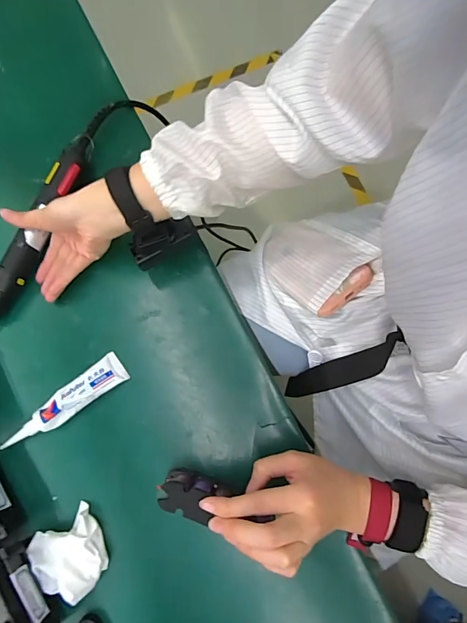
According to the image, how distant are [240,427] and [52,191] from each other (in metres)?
0.364

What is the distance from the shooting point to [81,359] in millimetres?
460

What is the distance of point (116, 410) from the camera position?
447mm

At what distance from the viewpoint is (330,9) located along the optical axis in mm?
285

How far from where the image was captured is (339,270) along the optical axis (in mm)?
451

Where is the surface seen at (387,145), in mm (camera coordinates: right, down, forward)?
(112, -120, 290)

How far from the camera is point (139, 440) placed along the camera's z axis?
0.448 meters

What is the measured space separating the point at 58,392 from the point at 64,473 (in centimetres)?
9.3

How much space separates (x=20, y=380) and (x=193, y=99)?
55.72 inches

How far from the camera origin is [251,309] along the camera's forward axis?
1.681 ft

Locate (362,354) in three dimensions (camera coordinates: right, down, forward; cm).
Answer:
(13.5, 4.6, 41.0)

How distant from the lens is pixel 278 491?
0.332 m

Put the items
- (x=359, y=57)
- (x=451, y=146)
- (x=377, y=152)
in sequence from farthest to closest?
(x=377, y=152) > (x=359, y=57) > (x=451, y=146)

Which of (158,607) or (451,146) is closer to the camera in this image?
(451,146)

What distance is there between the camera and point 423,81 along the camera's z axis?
0.785 feet

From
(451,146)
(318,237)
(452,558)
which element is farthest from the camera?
(318,237)

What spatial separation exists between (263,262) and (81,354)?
261 millimetres

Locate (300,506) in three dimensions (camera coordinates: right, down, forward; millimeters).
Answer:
(56, 163, 324)

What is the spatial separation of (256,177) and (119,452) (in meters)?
0.333

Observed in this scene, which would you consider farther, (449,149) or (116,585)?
(116,585)

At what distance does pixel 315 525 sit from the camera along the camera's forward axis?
0.324m

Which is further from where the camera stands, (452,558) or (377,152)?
(452,558)

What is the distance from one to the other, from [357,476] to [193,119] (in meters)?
1.534
